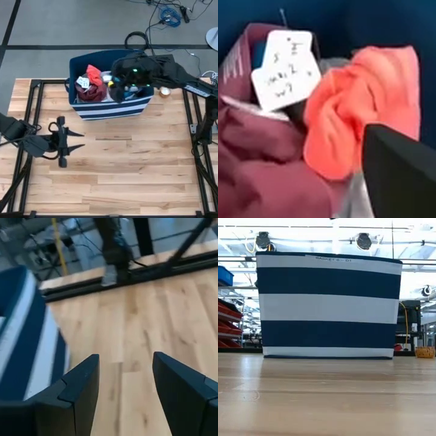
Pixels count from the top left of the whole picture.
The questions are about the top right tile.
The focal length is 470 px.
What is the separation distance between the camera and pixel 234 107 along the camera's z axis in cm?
32.1

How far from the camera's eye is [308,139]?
12.48 inches

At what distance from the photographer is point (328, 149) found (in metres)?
0.308

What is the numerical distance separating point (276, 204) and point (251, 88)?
9.2 cm

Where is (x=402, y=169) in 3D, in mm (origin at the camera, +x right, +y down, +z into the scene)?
(13, 11, 92)

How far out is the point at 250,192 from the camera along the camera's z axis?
0.282m

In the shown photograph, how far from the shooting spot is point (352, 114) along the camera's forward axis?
316mm

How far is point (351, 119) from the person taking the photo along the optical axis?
0.317 metres

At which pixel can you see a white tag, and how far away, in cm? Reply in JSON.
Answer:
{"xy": [288, 68], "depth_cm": 34.2}

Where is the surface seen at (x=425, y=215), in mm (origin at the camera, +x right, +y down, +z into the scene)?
(16, 18, 86)

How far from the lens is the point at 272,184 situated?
0.934ft

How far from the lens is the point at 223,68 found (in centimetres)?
34.3
